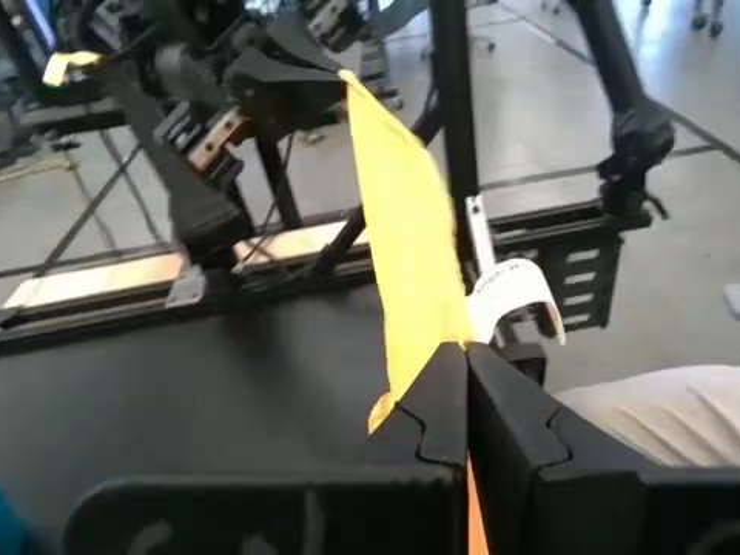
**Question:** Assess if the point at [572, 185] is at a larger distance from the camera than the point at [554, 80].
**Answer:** no

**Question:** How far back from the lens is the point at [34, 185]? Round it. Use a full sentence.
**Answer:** The range from the camera to the point at [34, 185] is 12 feet.

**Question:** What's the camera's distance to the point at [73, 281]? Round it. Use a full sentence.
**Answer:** Measured from the camera, the point at [73, 281] is 3 feet away.

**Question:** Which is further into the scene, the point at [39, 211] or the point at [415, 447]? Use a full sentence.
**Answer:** From the camera's viewpoint, the farther of the point at [39, 211] and the point at [415, 447] is the point at [39, 211].

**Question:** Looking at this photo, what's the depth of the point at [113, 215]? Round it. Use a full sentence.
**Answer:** In this image, the depth of the point at [113, 215] is roughly 10 feet.

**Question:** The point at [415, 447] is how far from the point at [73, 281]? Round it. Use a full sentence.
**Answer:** Between the point at [73, 281] and the point at [415, 447], the distance is 3 feet.

